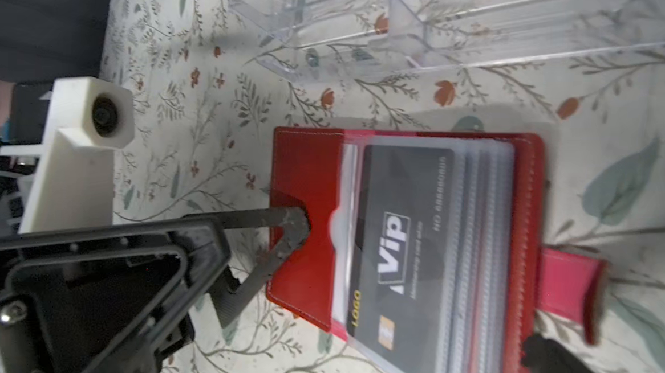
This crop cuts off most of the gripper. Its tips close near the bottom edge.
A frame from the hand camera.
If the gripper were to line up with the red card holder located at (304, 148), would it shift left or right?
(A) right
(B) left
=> B
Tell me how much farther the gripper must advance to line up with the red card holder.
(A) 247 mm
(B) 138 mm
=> B
